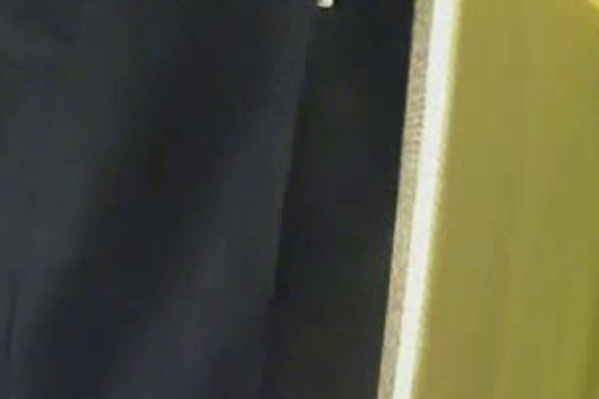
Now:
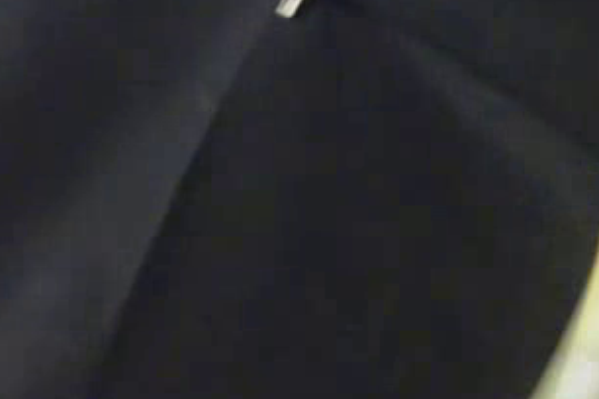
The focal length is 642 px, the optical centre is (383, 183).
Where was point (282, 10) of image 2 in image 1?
[323, 2]
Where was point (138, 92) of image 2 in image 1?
[237, 103]
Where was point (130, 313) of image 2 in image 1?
[290, 268]
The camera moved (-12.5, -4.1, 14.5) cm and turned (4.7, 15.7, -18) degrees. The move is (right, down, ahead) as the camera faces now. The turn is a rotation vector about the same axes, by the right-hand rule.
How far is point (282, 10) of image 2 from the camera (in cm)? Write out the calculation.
In image 1: (323, 2)
Lens distortion: too large to triangulate
Estimated depth: about 78.3 cm
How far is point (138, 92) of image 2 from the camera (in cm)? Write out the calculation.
In image 1: (237, 103)
Lens distortion: too large to triangulate
Estimated depth: about 68.1 cm
